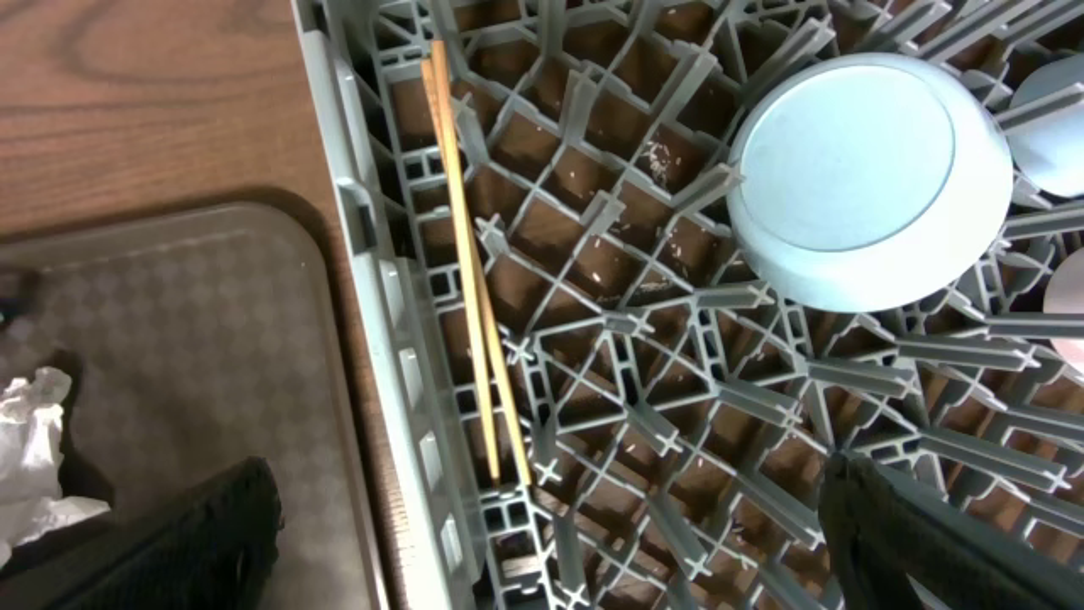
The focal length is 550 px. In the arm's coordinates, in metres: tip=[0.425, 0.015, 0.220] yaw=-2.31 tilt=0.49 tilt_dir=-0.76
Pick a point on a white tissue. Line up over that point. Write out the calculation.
White tissue: at (36, 510)
Where the gripper would land: (533, 388)
Error right in the picture ≈ -0.276 m
Error up in the picture ≈ -0.070 m
Picture right, in the arm's axes = (cos(yaw), sin(yaw)) = (cos(-2.31), sin(-2.31)) = (-0.674, -0.739)
Picture up, in the arm's axes = (-sin(yaw), cos(yaw)) = (0.739, -0.674)
Move = error right × picture right + error up × picture up = -0.276 × (-0.674, -0.739) + (-0.070) × (0.739, -0.674) = (0.134, 0.251) m
New position = tip + move = (0.425, 0.015) + (0.134, 0.251) = (0.559, 0.266) m
Distance to move = √(0.134² + 0.251²) = 0.285 m
Lined up already (within 0.02 m)? 0.285 ≥ 0.02, so no
